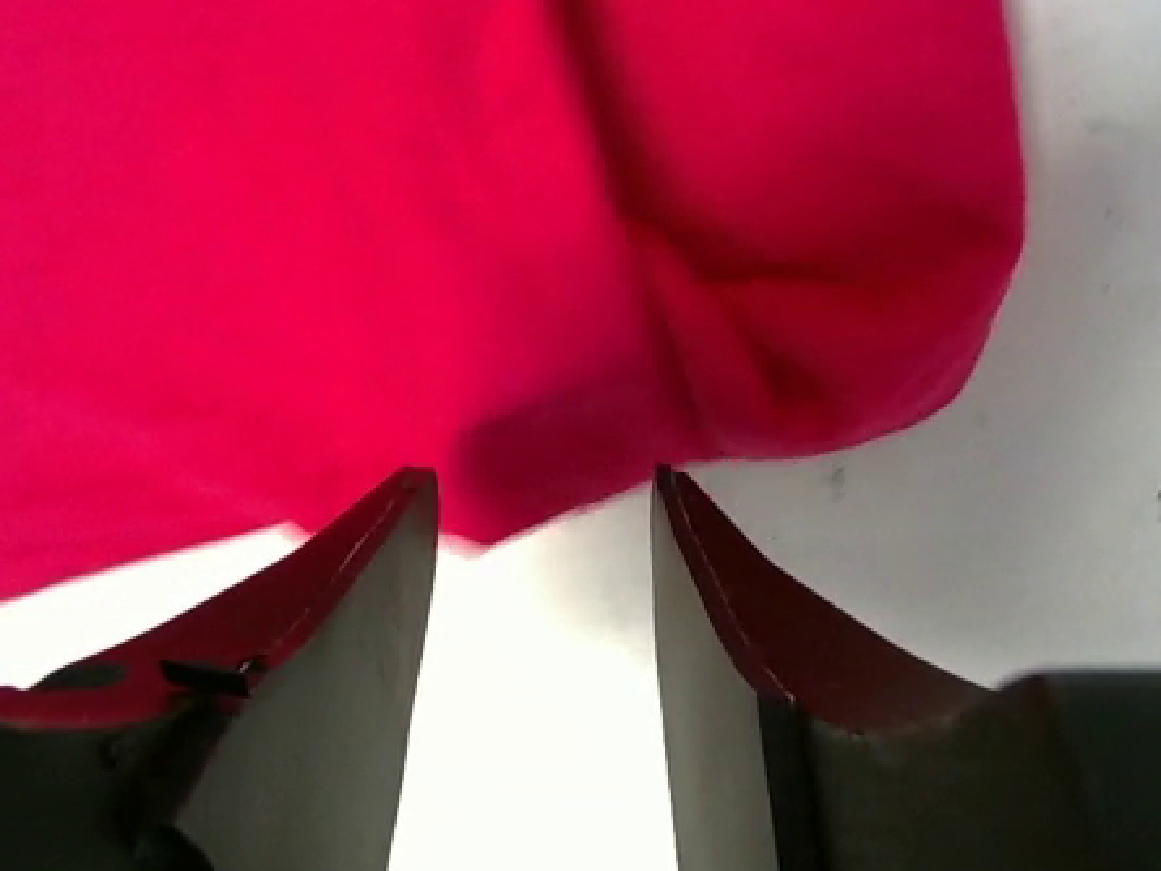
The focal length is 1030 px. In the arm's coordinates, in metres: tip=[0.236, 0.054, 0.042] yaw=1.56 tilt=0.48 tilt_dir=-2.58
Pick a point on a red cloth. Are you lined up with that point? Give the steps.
Red cloth: pixel (262, 121)
Where the gripper would land: (591, 409)
Offset right in the image ≈ -0.056 m
Offset up in the image ≈ 0.044 m
Image right, in the arm's axes = (cos(yaw), sin(yaw)) = (cos(1.56), sin(1.56)) = (0.011, 1.000)
Image up, in the arm's axes = (-sin(yaw), cos(yaw)) = (-1.000, 0.011)
Move = offset right * image right + offset up * image up = -0.056 * (0.011, 1.000) + 0.044 * (-1.000, 0.011) = (-0.045, -0.056) m
New position = tip + move = (0.236, 0.054) + (-0.045, -0.056) = (0.191, -0.002) m
Distance to move = sqrt((-0.045)^2 + (-0.056)^2) = 0.072 m
Lined up (within 0.02 m)? 0.072 >= 0.02, so no
